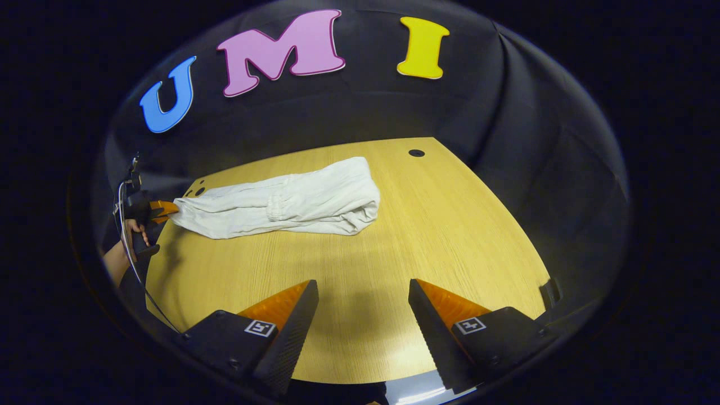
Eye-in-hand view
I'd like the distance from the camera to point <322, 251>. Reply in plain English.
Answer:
As far as I can tell, point <322, 251> is 33.1 centimetres from the camera.
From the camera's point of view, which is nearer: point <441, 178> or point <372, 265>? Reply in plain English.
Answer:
Of point <441, 178> and point <372, 265>, nearest the camera position is point <372, 265>.
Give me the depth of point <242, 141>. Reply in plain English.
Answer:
The distance between the lens and point <242, 141> is 48.7 centimetres.
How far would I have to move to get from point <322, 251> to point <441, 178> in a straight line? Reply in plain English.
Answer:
The straight-line distance between point <322, 251> and point <441, 178> is 37.8 centimetres.
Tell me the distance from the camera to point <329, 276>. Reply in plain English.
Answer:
Relative to the camera, point <329, 276> sits at a depth of 29.0 centimetres.
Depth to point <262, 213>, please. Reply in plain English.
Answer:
Point <262, 213> is at a depth of 38.7 centimetres.
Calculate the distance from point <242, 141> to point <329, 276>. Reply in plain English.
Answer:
The Euclidean distance from point <242, 141> to point <329, 276> measures 56.9 centimetres.
